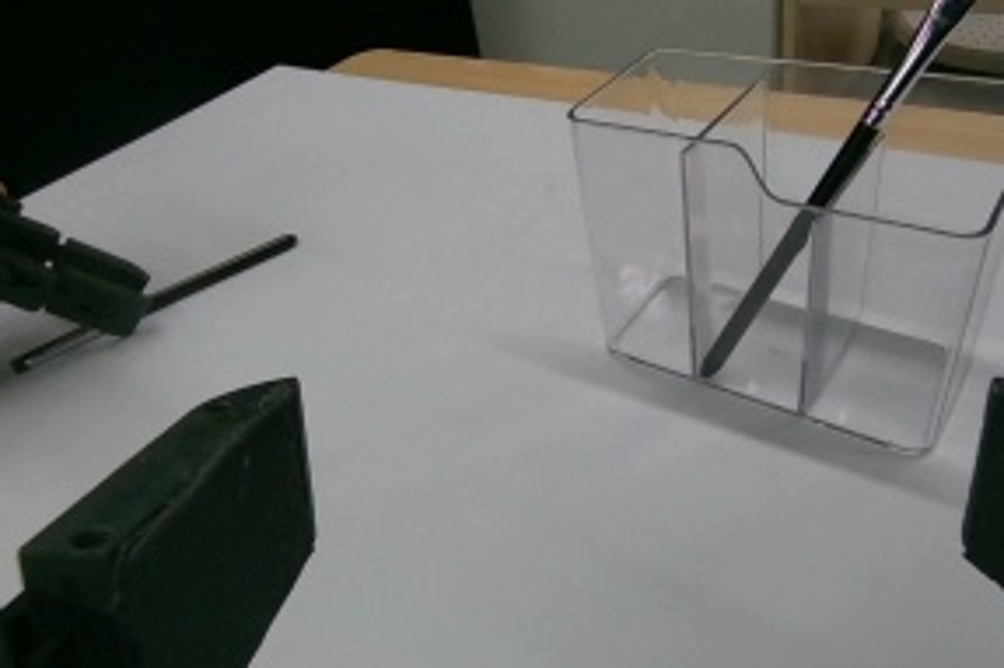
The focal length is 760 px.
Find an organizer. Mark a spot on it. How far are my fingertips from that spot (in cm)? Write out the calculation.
Where the fingertips would meet: at (628, 421), depth ≈ 11.2 cm
Organizer: at (708, 131), depth ≈ 23.0 cm
Ahead = object depth − fingertip depth = 23.0 − 11.2 = 11.8 cm
Right of the fingertips ≈ 3.4 cm
Down from the fingertips ≈ -7.9 cm
Straight-line distance = √(ahead² + right² + down²) = √(11.8² + 3.4² + (-7.9)²) = 14.6 cm
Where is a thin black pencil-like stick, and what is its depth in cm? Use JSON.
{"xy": [285, 243], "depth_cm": 40.6}
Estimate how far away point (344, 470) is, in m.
0.281
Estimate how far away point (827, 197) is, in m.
0.240
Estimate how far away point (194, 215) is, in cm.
45.7
